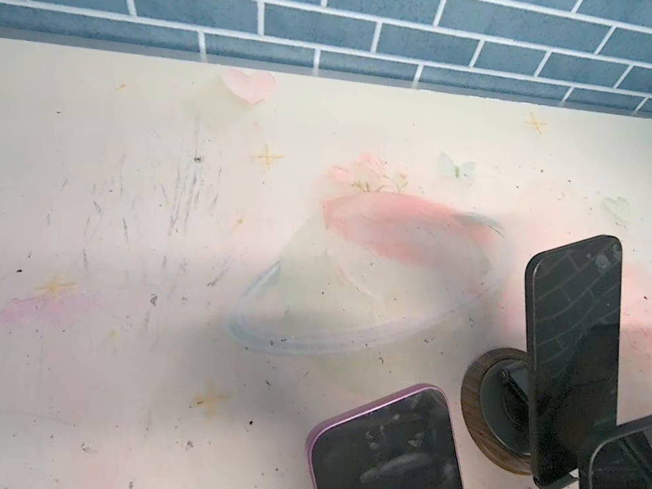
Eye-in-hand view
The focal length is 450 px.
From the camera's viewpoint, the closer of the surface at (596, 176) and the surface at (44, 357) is the surface at (44, 357).
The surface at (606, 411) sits 28 cm from the camera.
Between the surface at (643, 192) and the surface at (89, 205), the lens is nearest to the surface at (89, 205).
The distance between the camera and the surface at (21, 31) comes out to 52 cm.
